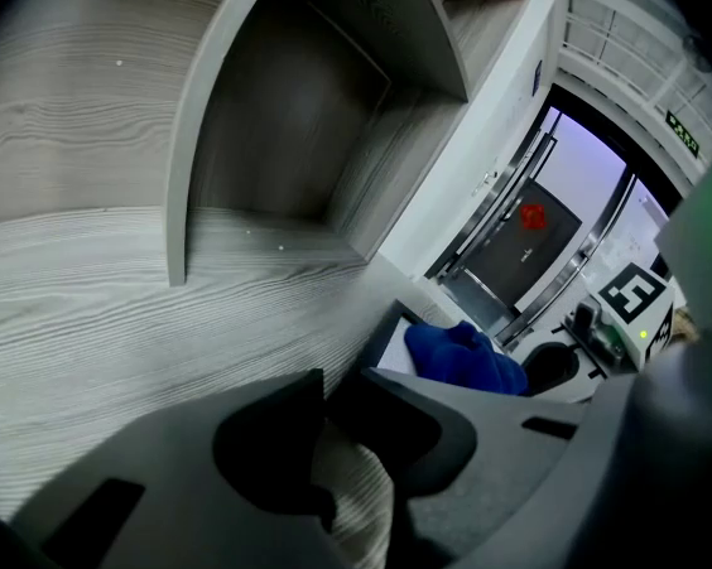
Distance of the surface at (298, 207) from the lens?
Approximately 291 millimeters.
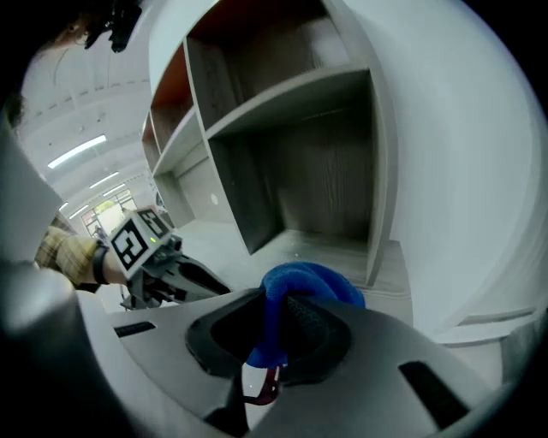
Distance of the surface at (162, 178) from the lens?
Approximately 558 millimeters.
